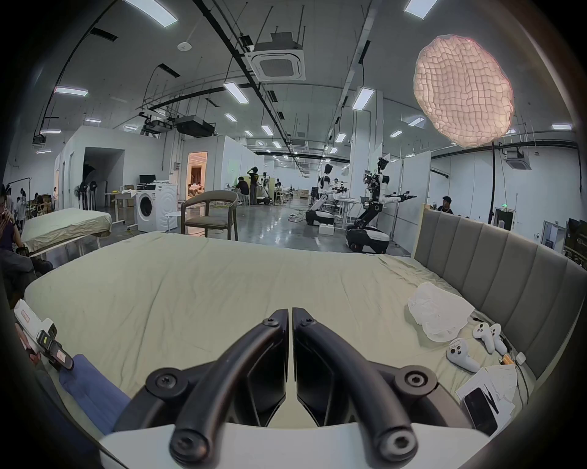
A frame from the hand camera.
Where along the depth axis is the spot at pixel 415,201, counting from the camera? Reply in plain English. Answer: The spot at pixel 415,201 lies at roughly 2.45 m from the camera.
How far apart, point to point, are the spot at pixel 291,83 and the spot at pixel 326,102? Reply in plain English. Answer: The Euclidean distance from the spot at pixel 291,83 to the spot at pixel 326,102 measures 1.53 m.
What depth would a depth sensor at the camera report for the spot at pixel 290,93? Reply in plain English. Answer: The distance between the lens and the spot at pixel 290,93 is 5.38 m.
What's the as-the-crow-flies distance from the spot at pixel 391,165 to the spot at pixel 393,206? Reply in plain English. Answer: distance from the spot at pixel 391,165 to the spot at pixel 393,206 is roughly 1.00 m
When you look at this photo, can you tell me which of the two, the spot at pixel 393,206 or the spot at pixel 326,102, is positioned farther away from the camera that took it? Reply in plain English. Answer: Given the spot at pixel 393,206 and the spot at pixel 326,102, the farther one from the lens is the spot at pixel 326,102.
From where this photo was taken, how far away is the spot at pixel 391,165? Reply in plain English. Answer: Measured from the camera, the spot at pixel 391,165 is 3.34 m away.
